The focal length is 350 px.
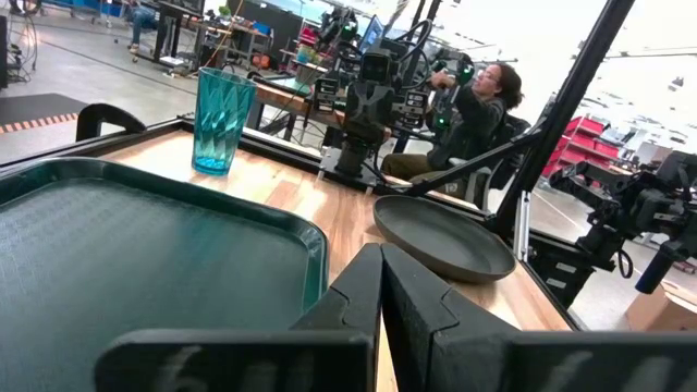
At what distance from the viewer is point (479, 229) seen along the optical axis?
69.8 centimetres

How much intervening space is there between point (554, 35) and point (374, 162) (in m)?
4.60

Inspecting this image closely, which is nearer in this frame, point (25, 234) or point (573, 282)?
point (25, 234)

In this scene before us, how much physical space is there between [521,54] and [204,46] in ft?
14.77

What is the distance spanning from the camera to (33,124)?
2524 millimetres

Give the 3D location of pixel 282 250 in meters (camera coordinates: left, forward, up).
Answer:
(0.088, 0.452, -0.067)

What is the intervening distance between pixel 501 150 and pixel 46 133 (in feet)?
10.00

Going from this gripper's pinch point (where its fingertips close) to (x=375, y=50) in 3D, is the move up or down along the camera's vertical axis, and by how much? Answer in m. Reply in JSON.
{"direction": "up", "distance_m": 0.271}

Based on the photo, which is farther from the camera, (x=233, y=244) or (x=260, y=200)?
(x=260, y=200)

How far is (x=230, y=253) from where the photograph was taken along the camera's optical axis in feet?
1.35

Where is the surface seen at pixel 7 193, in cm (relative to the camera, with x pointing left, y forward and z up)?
(35.6, 36.1, 0.6)

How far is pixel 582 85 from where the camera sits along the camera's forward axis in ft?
2.31

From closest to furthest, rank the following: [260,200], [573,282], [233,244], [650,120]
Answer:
[233,244], [260,200], [573,282], [650,120]

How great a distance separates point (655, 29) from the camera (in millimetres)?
4481

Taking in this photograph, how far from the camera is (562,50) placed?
4.21 meters

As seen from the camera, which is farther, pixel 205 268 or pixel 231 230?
pixel 231 230

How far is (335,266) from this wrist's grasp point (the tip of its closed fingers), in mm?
362

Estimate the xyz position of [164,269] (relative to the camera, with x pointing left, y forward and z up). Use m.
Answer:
(0.187, 0.352, -0.071)

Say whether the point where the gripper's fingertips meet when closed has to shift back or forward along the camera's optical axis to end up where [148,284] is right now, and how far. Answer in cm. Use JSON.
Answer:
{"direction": "forward", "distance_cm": 21.7}

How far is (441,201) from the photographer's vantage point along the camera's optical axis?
84.4 cm

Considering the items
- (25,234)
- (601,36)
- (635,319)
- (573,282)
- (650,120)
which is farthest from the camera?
(650,120)

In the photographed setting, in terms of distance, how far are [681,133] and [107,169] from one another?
6.30 meters

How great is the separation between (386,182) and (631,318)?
10.695 ft

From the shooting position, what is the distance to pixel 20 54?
3.46 metres

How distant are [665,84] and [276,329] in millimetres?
6235

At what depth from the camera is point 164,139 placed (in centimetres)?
66.8

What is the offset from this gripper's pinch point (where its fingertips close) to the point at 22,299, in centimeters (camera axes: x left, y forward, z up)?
(26.5, 16.1, -5.9)
